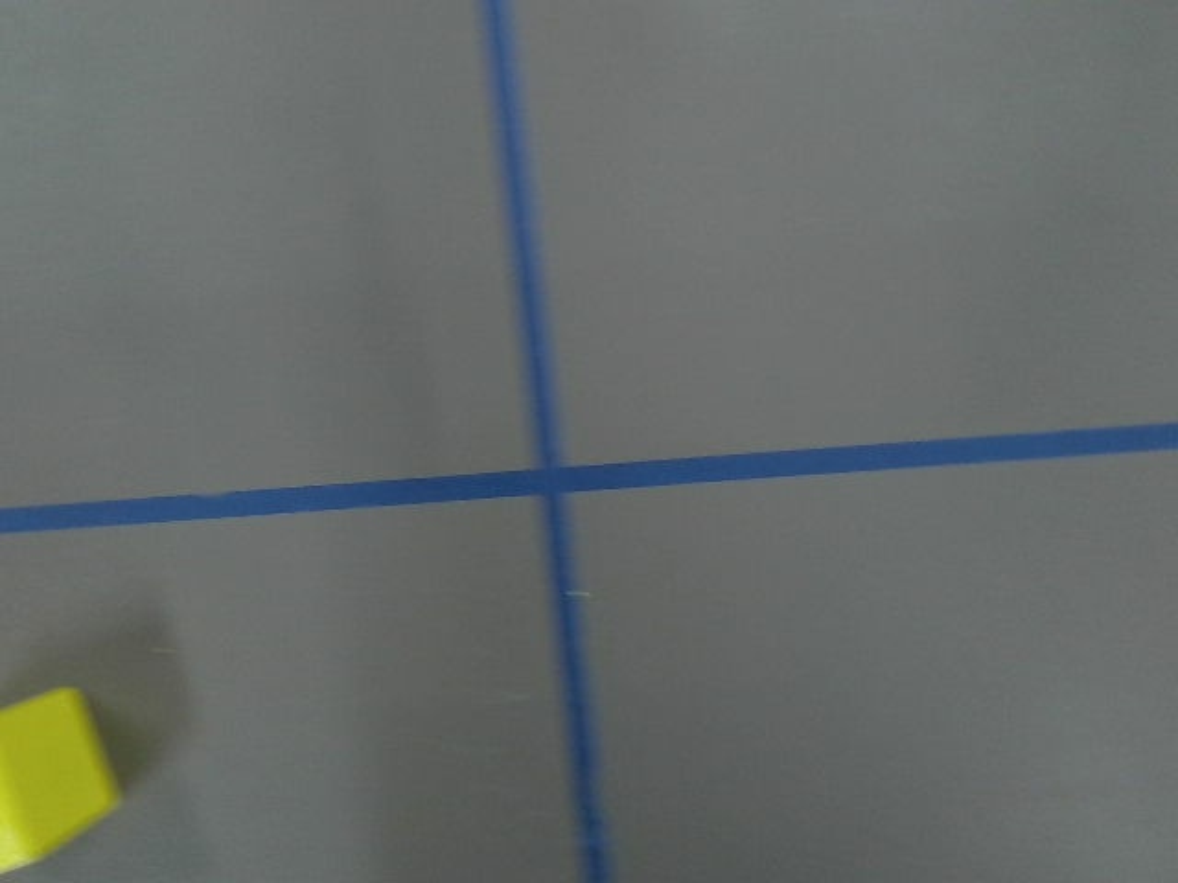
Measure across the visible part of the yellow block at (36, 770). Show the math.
Real size ≈ 5.3 cm
Edge pixels: (13, 707), (64, 843)
Apparent size = √((64 - 13)² + (843 - 707)²) = 145 px
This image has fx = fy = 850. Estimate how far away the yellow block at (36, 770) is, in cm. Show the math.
Depth = focal length · real size / apparent size = 850 · 5.3 / 145 = 31.1 cm
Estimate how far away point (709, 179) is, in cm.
33.0
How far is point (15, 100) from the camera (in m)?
0.340
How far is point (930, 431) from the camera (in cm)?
32.6
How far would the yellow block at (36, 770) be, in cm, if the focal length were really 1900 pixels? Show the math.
Depth = focal length · real size / apparent size = 1900 · 5.3 / 145 = 69.4 cm
